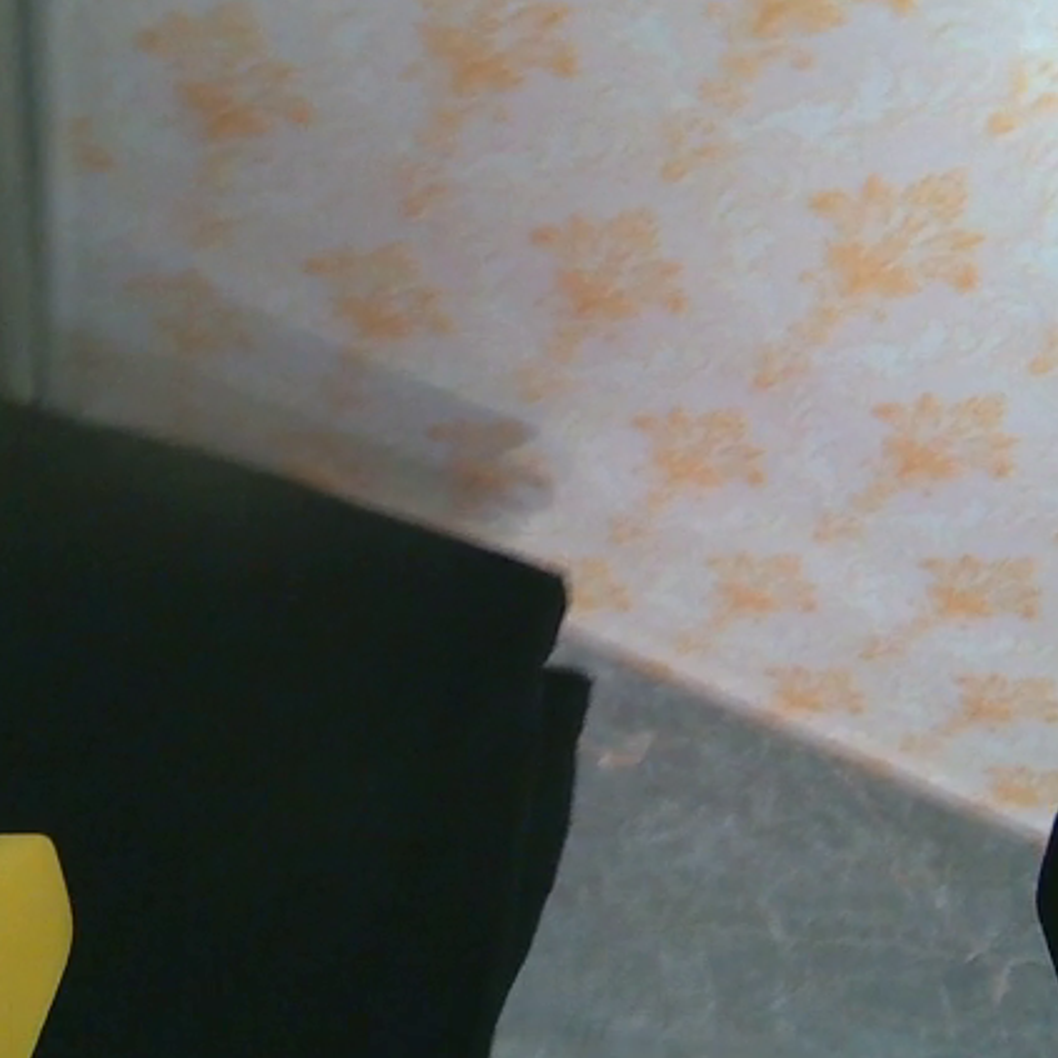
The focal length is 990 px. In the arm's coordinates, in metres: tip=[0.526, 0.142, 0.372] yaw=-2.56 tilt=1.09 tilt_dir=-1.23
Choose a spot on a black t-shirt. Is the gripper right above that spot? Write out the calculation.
Black t-shirt: pixel (123, 744)
Spot straight below the gripper: (211, 1049)
Error right in the picture ≈ -0.041 m
Error up in the picture ≈ 0.081 m
Picture right, in the arm's axes = (cos(yaw), sin(yaw)) = (cos(-2.56), sin(-2.56)) = (-0.836, -0.549)
Picture up, in the arm's axes = (-sin(yaw), cos(yaw)) = (0.549, -0.836)
Move = error right × picture right + error up × picture up = -0.041 × (-0.836, -0.549) + 0.081 × (0.549, -0.836) = (0.079, -0.045) m
Target = tip + move = (0.526, 0.142) + (0.079, -0.045) = (0.605, 0.097) m
Distance to move = √(0.079² + (-0.045)²) = 0.091 m
Lined up (within 0.02 m)? 0.091 ≥ 0.02, so no
